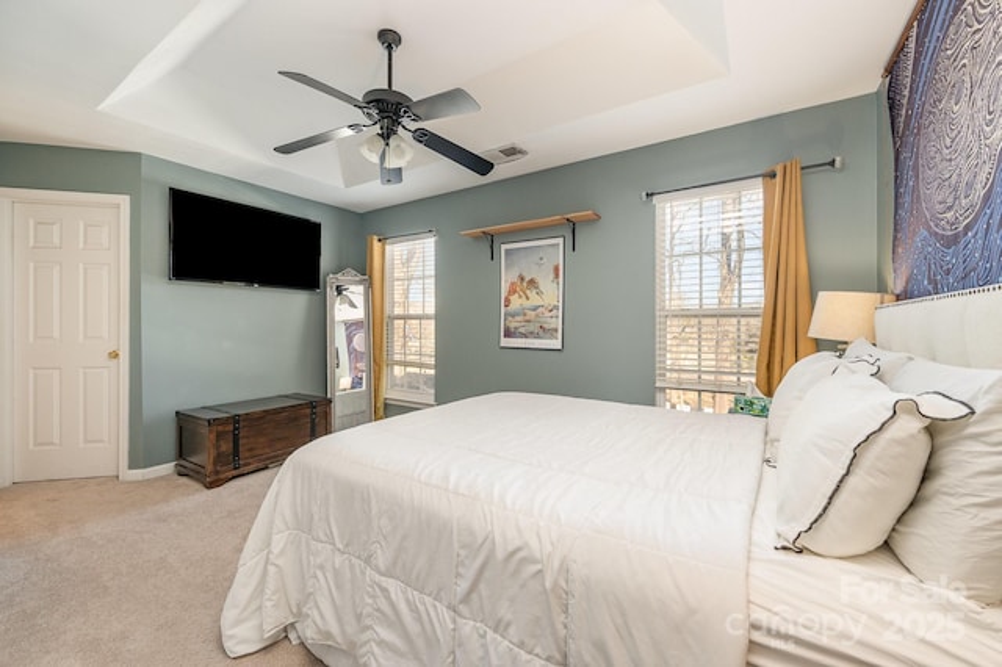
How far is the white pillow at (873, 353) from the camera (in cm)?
142.9
